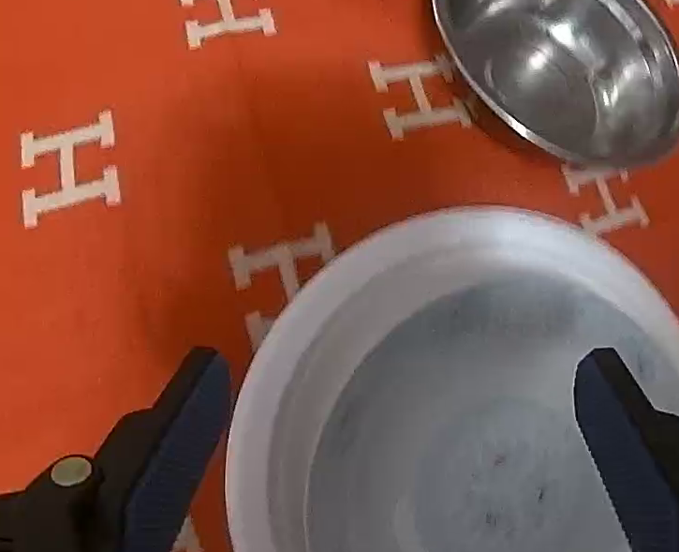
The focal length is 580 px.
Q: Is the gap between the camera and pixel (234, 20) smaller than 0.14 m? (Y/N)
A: N.
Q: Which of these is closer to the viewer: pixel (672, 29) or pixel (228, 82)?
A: Pixel (228, 82).
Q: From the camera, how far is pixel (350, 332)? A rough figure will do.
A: 0.22 m.
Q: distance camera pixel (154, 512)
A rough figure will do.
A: 0.08 m.
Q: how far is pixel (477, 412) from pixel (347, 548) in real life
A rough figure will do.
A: 0.08 m.
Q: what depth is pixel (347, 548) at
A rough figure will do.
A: 0.20 m.
